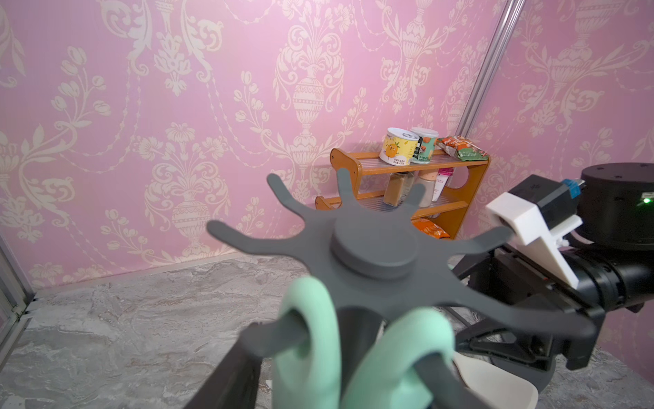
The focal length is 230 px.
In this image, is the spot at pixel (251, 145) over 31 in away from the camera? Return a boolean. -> false
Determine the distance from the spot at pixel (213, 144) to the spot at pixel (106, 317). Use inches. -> 14.8
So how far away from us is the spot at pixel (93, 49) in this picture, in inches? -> 14.4
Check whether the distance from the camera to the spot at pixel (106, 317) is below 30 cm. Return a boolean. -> false
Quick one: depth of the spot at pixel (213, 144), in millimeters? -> 509
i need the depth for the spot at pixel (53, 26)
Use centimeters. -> 33.6
